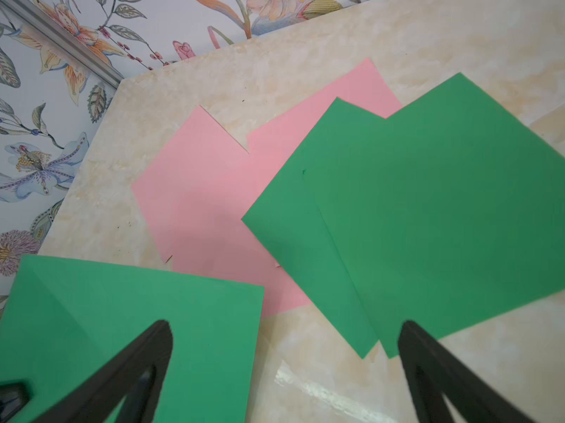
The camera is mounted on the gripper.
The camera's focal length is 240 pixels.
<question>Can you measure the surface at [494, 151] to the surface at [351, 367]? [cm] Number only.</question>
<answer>21.6</answer>
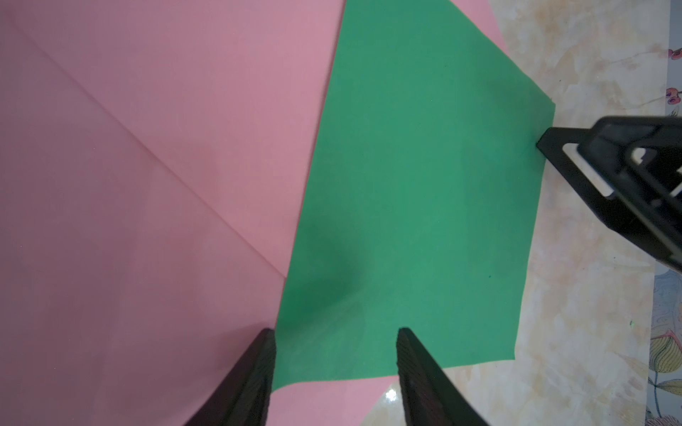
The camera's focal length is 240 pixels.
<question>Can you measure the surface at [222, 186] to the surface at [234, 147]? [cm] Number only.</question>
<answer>1.4</answer>
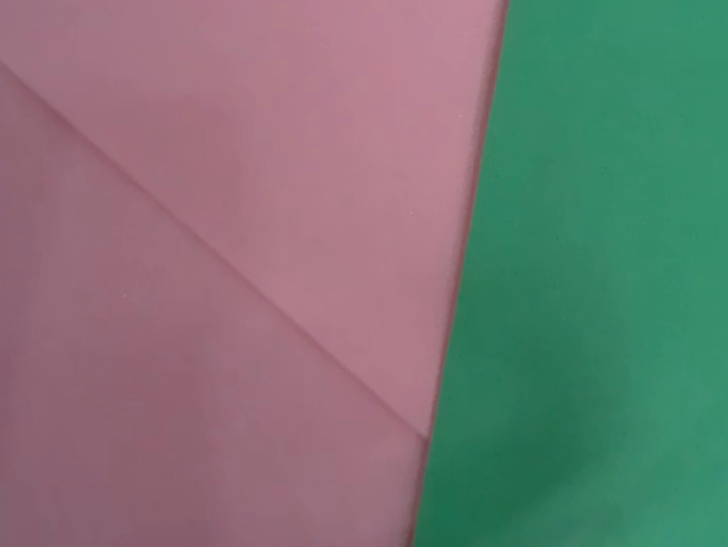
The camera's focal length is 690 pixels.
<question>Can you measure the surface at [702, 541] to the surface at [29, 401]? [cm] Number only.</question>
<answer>10.5</answer>
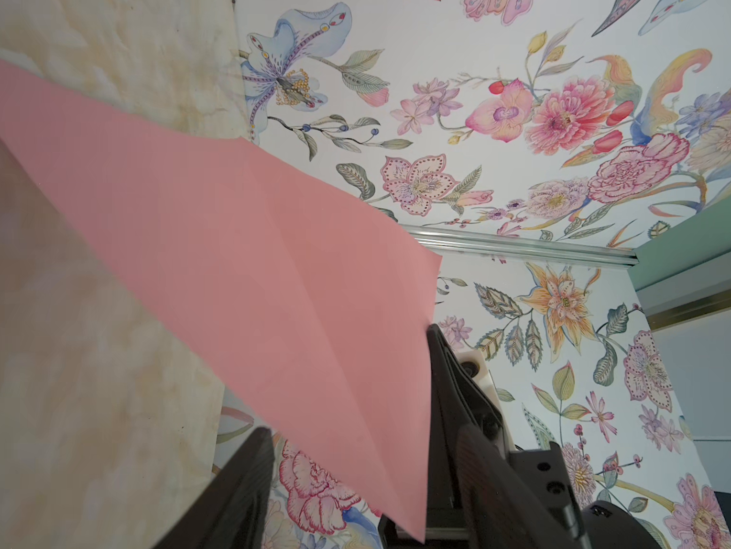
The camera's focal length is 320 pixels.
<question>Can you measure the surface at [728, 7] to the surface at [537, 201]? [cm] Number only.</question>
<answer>33.7</answer>
